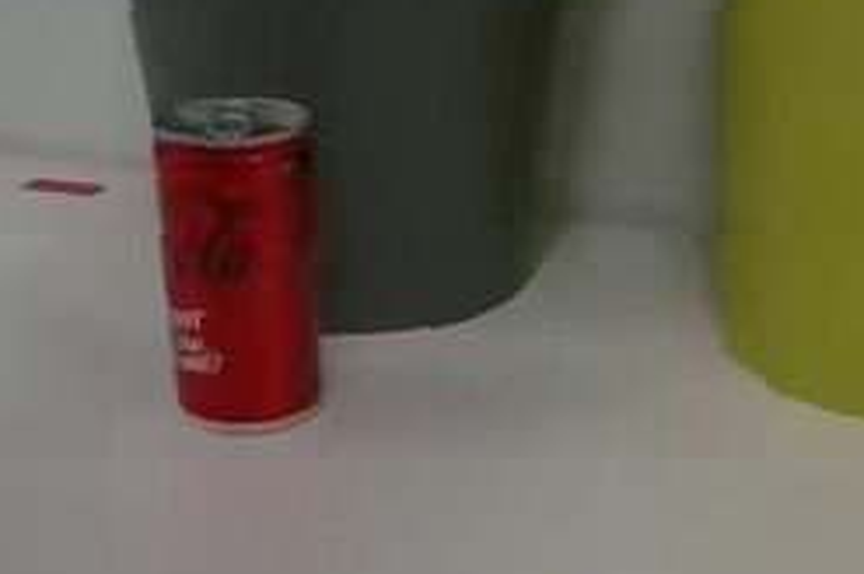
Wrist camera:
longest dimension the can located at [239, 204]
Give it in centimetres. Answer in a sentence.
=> I make the can located at [239, 204] about 11.2 cm.
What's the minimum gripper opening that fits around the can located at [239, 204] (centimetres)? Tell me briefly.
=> 4.8 cm, roughly.
